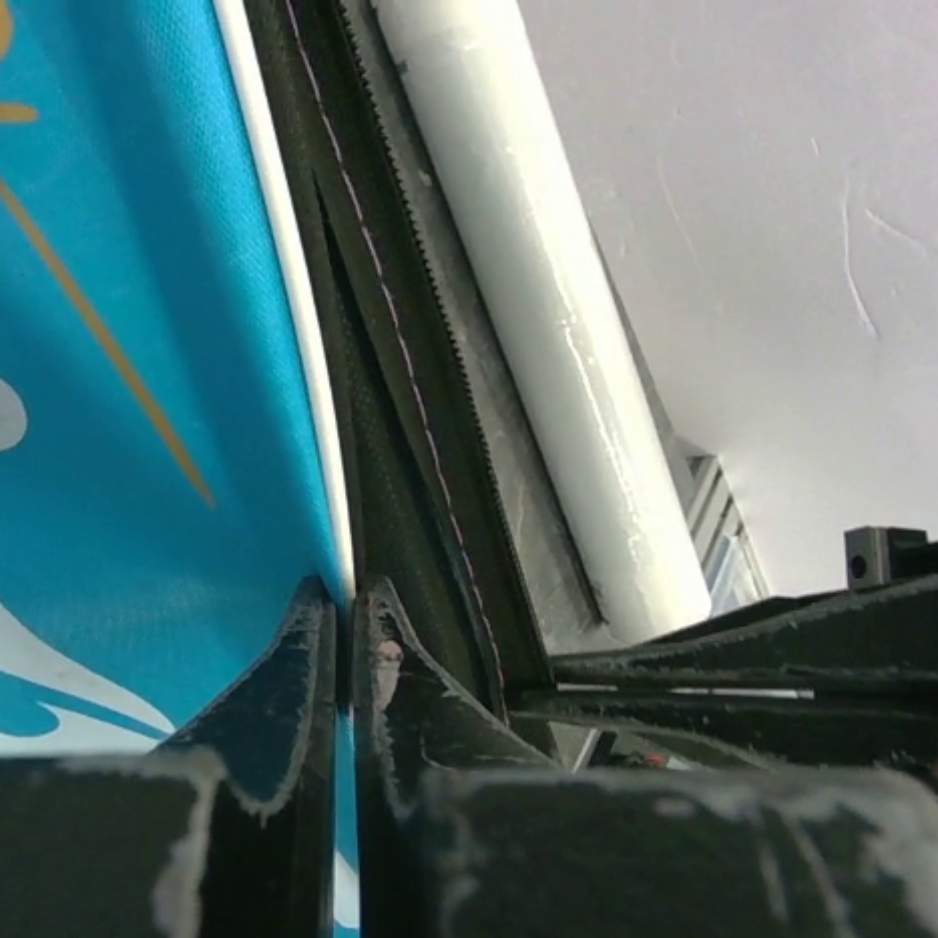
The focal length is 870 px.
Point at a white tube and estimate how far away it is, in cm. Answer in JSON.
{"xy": [497, 219], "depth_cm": 45.2}
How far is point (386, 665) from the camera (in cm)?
10.1
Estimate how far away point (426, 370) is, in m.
0.146
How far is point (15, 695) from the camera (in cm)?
20.5
